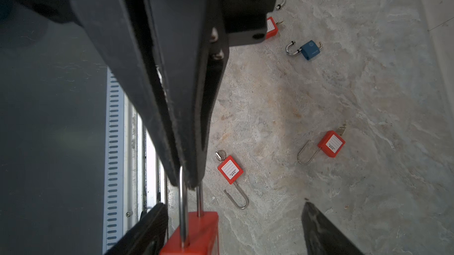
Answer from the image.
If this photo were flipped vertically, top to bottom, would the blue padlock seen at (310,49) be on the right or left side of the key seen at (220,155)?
right
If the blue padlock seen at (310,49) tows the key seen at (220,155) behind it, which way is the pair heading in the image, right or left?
right
